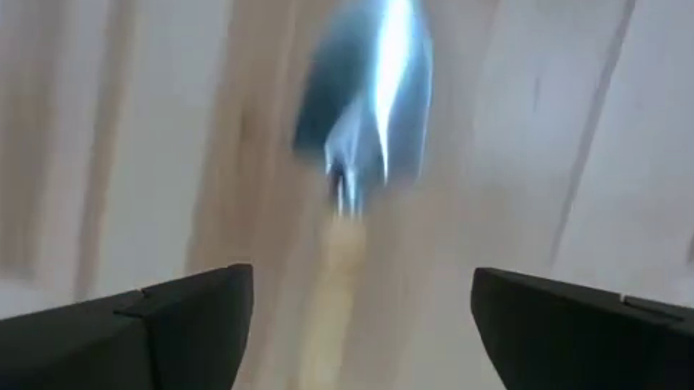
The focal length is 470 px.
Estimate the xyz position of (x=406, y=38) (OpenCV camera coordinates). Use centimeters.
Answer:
(1.9, -5.0, 15.2)

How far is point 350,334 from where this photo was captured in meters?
0.178

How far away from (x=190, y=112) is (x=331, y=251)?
0.071 m

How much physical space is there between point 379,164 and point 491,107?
0.044 meters

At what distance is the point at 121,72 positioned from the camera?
0.539ft

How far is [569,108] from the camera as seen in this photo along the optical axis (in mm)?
164

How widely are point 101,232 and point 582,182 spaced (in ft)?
0.579

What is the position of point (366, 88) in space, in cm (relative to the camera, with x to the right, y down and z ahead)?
(0.6, -3.4, 15.1)

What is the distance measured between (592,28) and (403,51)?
0.211 feet

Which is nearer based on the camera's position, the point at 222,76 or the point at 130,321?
the point at 130,321

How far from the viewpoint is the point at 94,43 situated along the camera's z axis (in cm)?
16.3

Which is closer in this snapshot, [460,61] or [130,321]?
[130,321]

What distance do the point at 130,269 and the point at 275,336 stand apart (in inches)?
2.42

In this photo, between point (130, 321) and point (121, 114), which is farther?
point (121, 114)

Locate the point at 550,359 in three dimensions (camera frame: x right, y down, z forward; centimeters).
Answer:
(3.6, 2.9, 8.3)

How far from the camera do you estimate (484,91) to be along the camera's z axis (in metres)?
0.164

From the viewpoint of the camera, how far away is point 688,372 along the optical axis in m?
0.059

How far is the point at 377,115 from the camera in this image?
0.153 m

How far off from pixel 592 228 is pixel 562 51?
62 millimetres

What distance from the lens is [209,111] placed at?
0.544 ft

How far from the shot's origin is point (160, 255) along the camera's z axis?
0.570 ft
